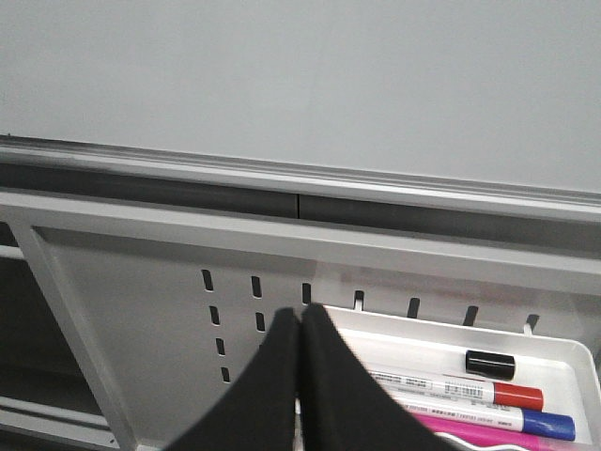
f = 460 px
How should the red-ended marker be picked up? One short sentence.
Grip it gently across its barrel and lift it straight up, clear of the tray's rim and the markers beside it.
Range to the white tray at (563, 362)? Measure in cm. Number only.
32.3
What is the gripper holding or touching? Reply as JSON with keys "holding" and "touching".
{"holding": null, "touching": null}
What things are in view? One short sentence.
A white tray with several markers sits in a grey metal frame with slots, below a plain pale panel.
